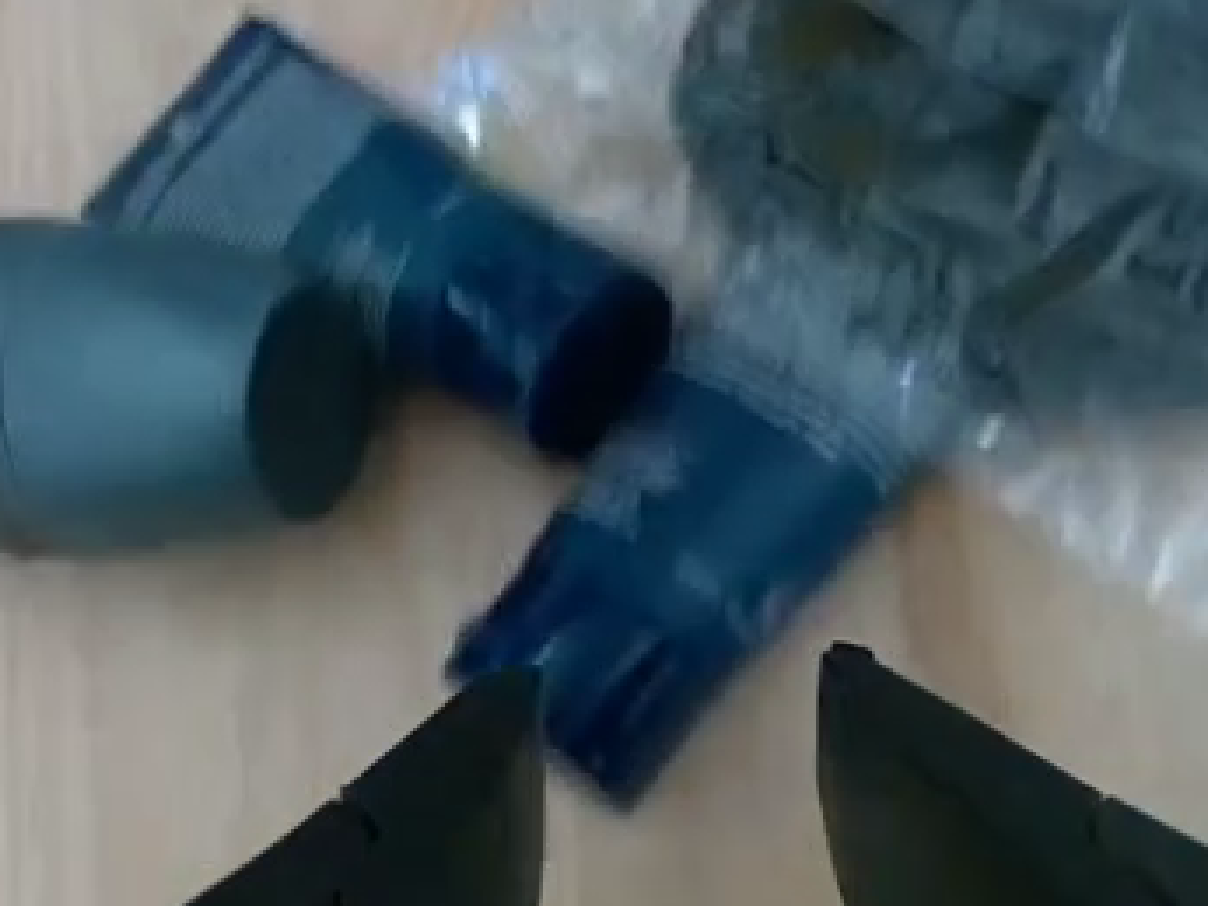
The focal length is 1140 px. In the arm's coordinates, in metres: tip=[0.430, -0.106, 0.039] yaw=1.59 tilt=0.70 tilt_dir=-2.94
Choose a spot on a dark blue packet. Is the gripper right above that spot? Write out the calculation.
Dark blue packet: at (281, 166)
Where the gripper would land: (683, 721)
Offset right in the picture: about -0.053 m
Offset up in the picture: about 0.079 m
Picture right, in the arm's axes = (cos(yaw), sin(yaw)) = (cos(1.59), sin(1.59)) = (-0.019, 1.000)
Picture up, in the arm's axes = (-sin(yaw), cos(yaw)) = (-1.000, -0.019)
Move = offset right * picture right + offset up * picture up = -0.053 * (-0.019, 1.000) + 0.079 * (-1.000, -0.019) = (-0.078, -0.055) m
Goal = tip + move = (0.430, -0.106) + (-0.078, -0.055) = (0.352, -0.161) m
Length of the move = sqrt((-0.078)^2 + (-0.055)^2) = 0.095 m
Lined up (within 0.02 m)? 0.095 >= 0.02, so no
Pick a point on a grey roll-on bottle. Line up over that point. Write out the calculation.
Grey roll-on bottle: at (61, 390)
Where the gripper would land: (683, 721)
Offset right in the picture: about -0.069 m
Offset up in the picture: about 0.037 m
Picture right, in the arm's axes = (cos(yaw), sin(yaw)) = (cos(1.59), sin(1.59)) = (-0.019, 1.000)
Picture up, in the arm's axes = (-sin(yaw), cos(yaw)) = (-1.000, -0.019)
Move = offset right * picture right + offset up * picture up = -0.069 * (-0.019, 1.000) + 0.037 * (-1.000, -0.019) = (-0.036, -0.070) m
Goal = tip + move = (0.430, -0.106) + (-0.036, -0.070) = (0.394, -0.176) m
Length of the move = sqrt((-0.036)^2 + (-0.070)^2) = 0.079 m
Already lined up (within 0.02 m)? 0.079 >= 0.02, so no
